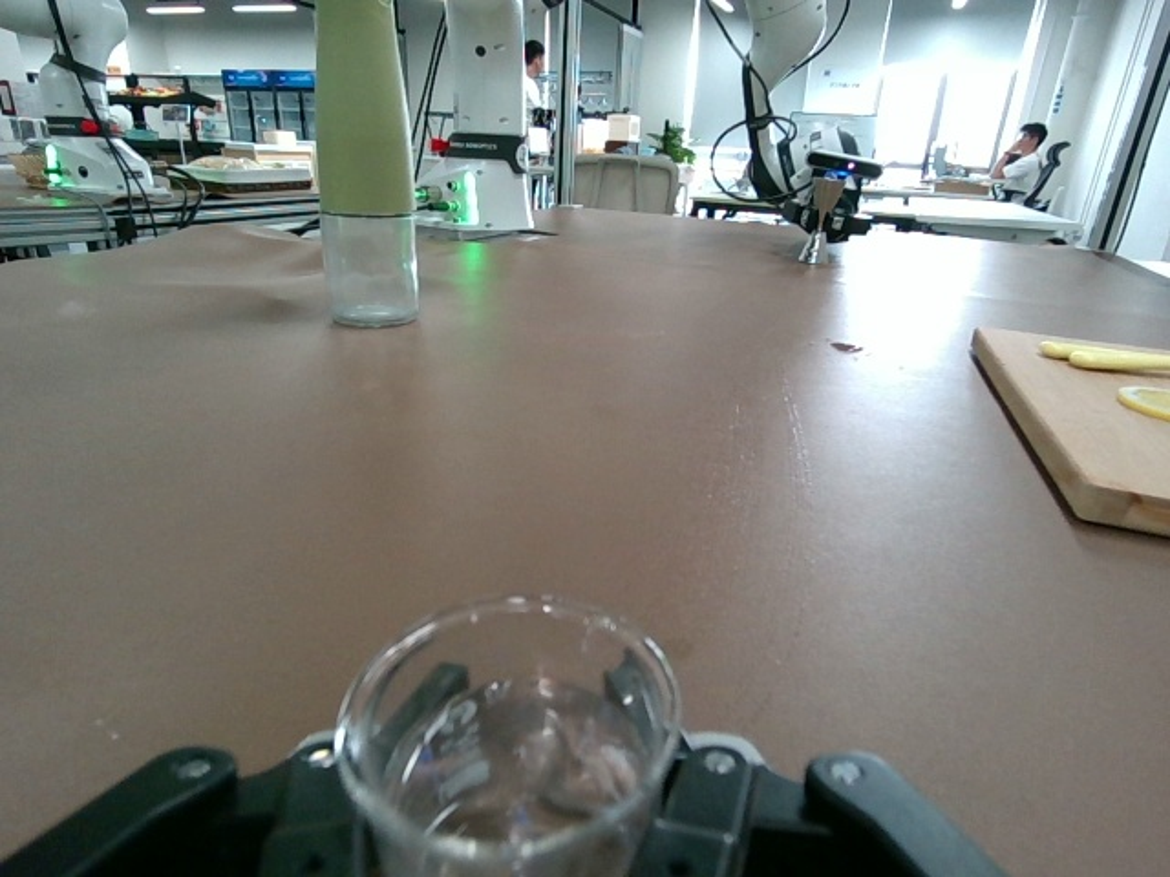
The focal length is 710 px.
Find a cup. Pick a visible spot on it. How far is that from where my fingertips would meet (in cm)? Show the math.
Where the fingertips would meet: pixel (542, 699), depth ≈ 16.4 cm
Cup: pixel (505, 744), depth ≈ 14.4 cm
Ahead = object depth - fingertip depth = 14.4 - 16.4 = -2.0 cm
Right of the fingertips ≈ -0.6 cm
Down from the fingertips ≈ 0.2 cm
Straight-line distance = sqrt(ahead^2 + right^2 + down^2) = sqrt((-2.0)^2 + (-0.6)^2 + 0.2^2) = 2.1 cm
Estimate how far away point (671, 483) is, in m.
0.316
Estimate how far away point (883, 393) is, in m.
0.454
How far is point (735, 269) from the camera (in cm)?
92.4
